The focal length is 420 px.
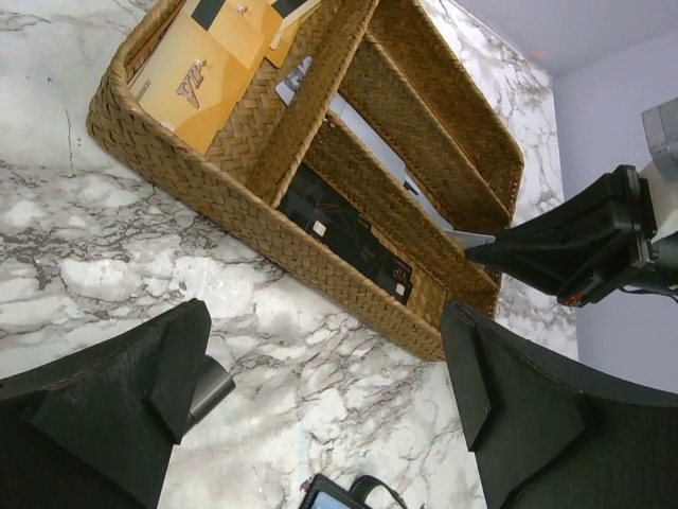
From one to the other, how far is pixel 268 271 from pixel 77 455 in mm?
224

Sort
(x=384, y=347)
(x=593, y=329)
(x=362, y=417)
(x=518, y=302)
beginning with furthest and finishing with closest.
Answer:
(x=593, y=329) → (x=518, y=302) → (x=384, y=347) → (x=362, y=417)

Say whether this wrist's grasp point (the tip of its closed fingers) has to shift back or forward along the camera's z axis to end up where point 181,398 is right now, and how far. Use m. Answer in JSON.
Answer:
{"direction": "back", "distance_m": 0.020}

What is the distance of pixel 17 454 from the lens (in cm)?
6.5

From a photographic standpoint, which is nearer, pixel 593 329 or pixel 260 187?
pixel 260 187

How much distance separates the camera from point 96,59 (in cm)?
23.6

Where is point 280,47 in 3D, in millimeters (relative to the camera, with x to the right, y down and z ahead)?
(-48, -162, 316)

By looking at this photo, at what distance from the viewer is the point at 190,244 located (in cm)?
26.3

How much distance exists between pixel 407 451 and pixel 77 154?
352 millimetres

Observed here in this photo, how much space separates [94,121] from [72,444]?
0.193m

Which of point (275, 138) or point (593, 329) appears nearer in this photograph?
point (275, 138)

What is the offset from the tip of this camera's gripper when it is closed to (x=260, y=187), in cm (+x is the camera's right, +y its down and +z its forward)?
(-4.6, -6.5, 11.6)

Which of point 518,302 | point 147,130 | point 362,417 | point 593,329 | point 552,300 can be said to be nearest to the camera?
point 147,130

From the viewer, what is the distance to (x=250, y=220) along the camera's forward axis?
0.805ft

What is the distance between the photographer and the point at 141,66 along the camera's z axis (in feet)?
0.797

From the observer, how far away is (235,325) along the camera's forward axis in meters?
0.280

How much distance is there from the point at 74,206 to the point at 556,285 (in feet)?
1.146

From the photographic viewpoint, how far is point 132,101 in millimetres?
187

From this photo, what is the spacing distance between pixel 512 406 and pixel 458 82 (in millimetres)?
387

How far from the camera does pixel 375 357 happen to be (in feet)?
1.205

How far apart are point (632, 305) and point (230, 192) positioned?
0.699m

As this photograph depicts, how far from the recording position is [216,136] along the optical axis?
0.279 m

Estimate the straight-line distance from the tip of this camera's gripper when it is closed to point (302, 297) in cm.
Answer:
17.2

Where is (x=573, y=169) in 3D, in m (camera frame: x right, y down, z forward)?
(0.413, -0.162, 0.736)

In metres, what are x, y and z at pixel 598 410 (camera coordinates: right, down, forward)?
(0.039, 0.023, 0.063)

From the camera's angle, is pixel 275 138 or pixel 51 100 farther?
pixel 275 138

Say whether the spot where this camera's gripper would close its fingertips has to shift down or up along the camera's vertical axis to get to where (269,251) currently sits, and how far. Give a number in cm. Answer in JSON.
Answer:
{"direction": "up", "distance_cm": 2.4}
